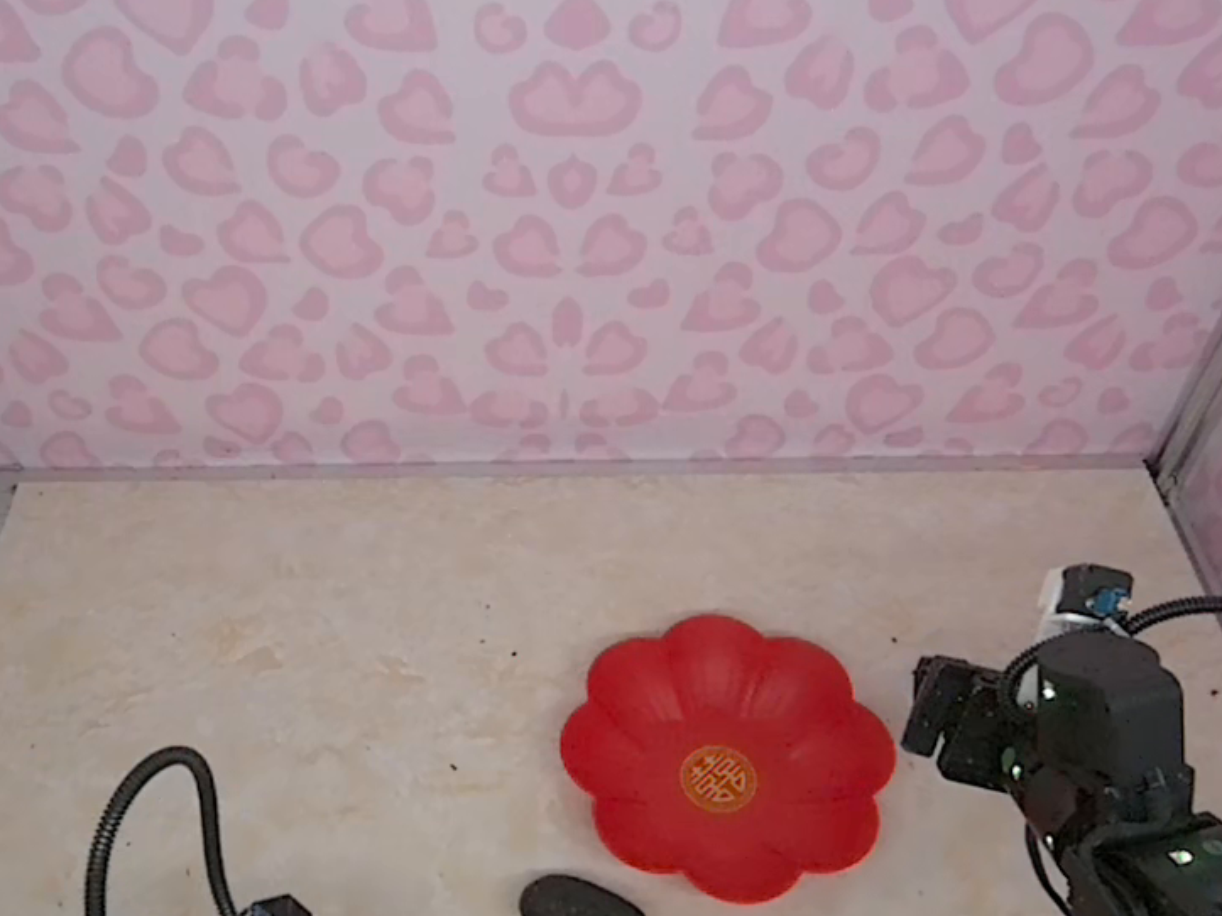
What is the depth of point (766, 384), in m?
1.201
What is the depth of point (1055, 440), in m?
1.258
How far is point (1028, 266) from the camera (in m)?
1.104
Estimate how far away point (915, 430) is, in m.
1.241
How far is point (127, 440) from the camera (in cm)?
124.1
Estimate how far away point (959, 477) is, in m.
1.238
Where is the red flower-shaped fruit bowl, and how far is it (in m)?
(736, 763), 1.023 m
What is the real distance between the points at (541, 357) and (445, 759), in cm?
39.0
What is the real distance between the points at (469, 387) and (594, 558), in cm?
20.1
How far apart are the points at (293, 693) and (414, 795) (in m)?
0.148
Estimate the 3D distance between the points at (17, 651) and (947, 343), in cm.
88.3
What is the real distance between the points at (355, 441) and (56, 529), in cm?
29.6
